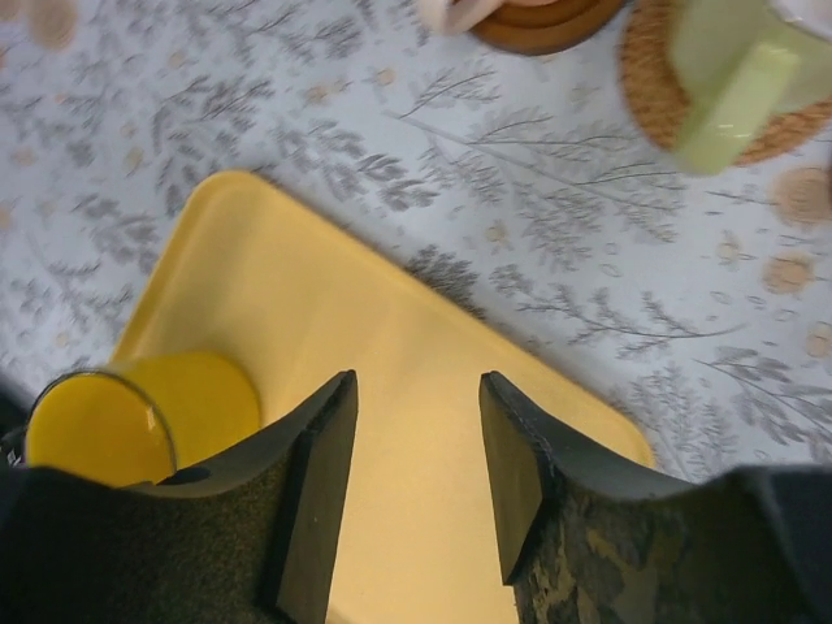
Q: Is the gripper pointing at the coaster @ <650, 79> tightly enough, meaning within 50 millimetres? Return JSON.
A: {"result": false}
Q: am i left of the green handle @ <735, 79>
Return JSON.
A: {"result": true}
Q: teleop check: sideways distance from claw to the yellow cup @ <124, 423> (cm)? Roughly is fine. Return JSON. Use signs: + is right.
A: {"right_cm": -17}
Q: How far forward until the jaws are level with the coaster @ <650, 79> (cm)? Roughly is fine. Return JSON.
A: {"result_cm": 17}
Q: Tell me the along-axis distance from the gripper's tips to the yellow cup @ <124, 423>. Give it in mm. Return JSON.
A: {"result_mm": 54}
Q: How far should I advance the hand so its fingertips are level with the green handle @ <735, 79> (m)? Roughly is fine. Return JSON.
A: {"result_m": 0.07}
